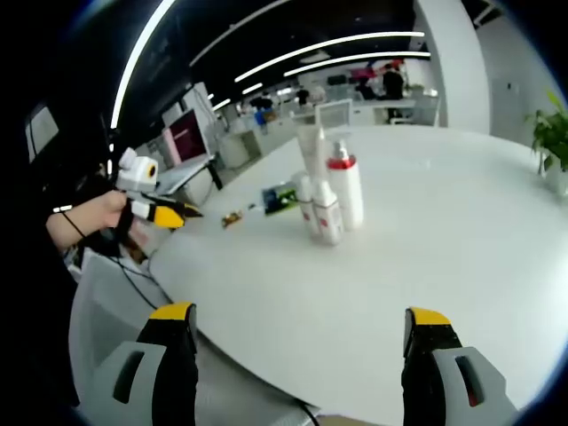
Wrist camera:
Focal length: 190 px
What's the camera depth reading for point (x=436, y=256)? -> ~22.0 centimetres
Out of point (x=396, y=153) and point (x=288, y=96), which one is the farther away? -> point (x=288, y=96)
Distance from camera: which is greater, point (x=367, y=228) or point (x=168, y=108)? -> point (x=168, y=108)
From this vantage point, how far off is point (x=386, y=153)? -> ~55.3 centimetres
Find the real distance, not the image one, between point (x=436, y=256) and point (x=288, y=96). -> ~437.4 centimetres
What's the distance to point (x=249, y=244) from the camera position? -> ~37.8 centimetres
